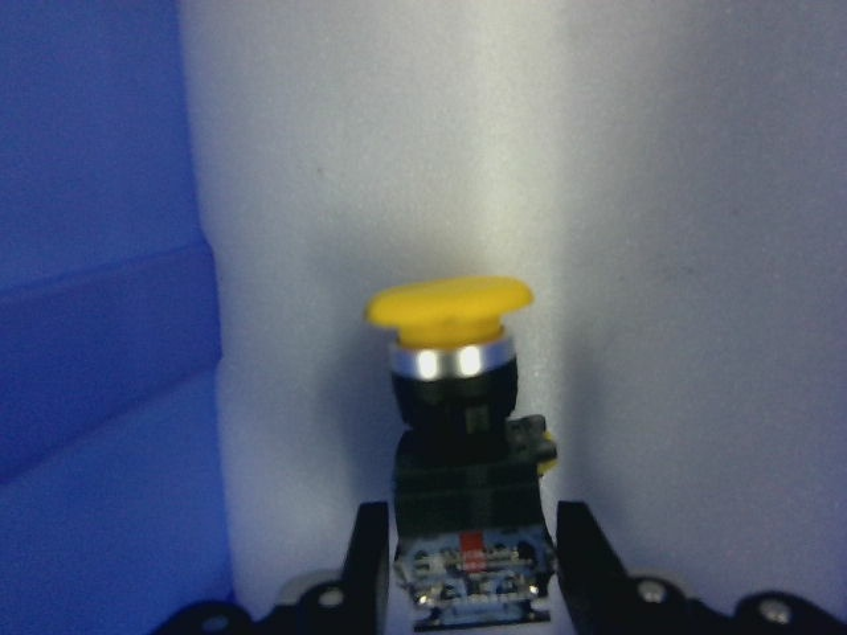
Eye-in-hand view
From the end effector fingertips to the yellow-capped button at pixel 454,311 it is 65 millimetres.
